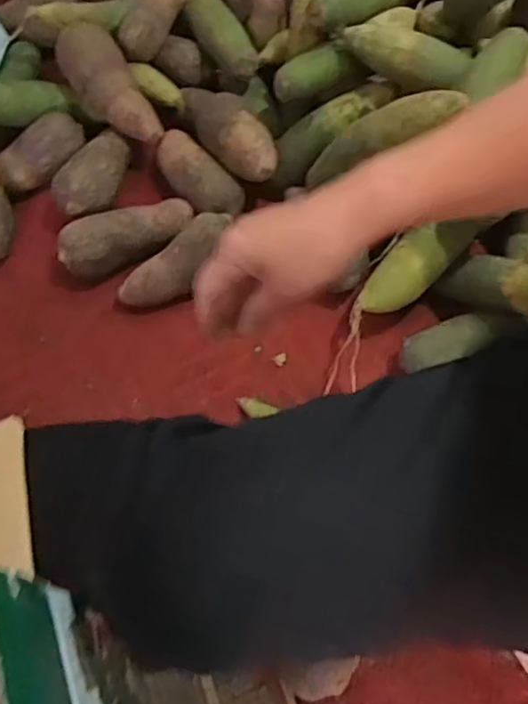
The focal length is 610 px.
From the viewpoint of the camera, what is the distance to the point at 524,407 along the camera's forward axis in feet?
1.318

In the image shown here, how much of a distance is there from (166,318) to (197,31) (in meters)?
0.400

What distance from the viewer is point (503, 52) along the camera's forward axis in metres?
0.638

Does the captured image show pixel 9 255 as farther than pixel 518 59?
Yes

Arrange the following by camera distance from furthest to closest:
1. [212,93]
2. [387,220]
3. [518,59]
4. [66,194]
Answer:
[212,93]
[66,194]
[518,59]
[387,220]

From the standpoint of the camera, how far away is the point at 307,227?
1.175 ft

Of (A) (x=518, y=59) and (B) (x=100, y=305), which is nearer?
(A) (x=518, y=59)

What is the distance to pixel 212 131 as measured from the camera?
0.740m

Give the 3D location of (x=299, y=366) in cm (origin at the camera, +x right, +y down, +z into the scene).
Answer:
(4.0, 1.6, 71.7)

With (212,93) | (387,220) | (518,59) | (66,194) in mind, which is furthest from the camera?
(212,93)

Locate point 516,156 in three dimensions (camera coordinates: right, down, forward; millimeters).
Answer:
(128, -99, 311)

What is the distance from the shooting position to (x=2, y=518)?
0.915ft

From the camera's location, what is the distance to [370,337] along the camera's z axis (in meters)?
0.739

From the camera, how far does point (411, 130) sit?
2.007ft

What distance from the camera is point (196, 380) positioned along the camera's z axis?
695 millimetres

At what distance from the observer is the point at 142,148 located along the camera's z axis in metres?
0.820

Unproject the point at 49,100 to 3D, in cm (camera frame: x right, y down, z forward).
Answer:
(-28.7, -33.6, 79.1)

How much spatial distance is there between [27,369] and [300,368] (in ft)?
1.044

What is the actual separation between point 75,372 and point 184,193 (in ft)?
0.830

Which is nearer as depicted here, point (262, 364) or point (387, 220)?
point (387, 220)

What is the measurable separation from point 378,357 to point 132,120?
42.2cm

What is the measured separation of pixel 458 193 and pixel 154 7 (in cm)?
63.3

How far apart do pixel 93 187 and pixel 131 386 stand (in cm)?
24.2
